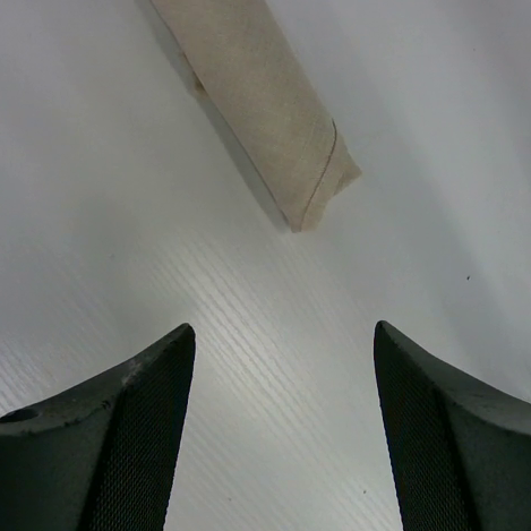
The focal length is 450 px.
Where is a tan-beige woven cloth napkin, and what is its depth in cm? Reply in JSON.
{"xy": [231, 40], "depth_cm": 23.0}
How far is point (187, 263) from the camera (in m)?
0.25
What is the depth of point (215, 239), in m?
0.26
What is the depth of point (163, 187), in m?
0.24
